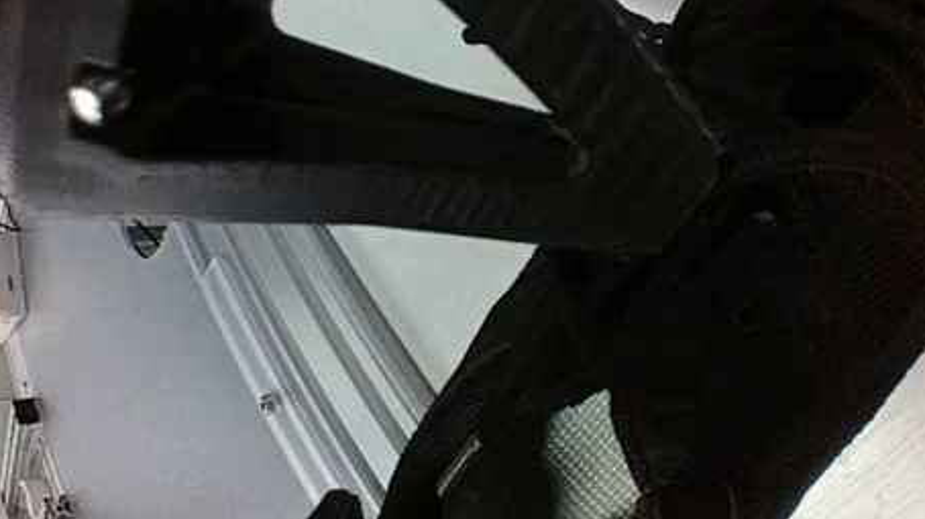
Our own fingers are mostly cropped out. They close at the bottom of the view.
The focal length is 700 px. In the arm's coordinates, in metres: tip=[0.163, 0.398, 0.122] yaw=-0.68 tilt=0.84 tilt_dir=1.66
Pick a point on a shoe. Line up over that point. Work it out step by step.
Shoe: at (889, 37)
Where the gripper would land: (763, 369)
Gap right in the picture ~ 0.047 m
Gap up in the picture ~ 0.074 m
Picture right, in the arm's axes = (cos(yaw), sin(yaw)) = (cos(-0.68), sin(-0.68)) = (0.778, -0.629)
Picture up, in the arm's axes = (-sin(yaw), cos(yaw)) = (0.629, 0.778)
Move = gap right * picture right + gap up * picture up = 0.047 * (0.778, -0.629) + 0.074 * (0.629, 0.778) = (0.083, 0.028) m
Target = tip + move = (0.163, 0.398) + (0.083, 0.028) = (0.246, 0.426) m
Distance to move = sqrt(0.083**2 + 0.028**2) = 0.088 m
Lined up before the move (within 0.02 m)? 0.088 >= 0.02, so no
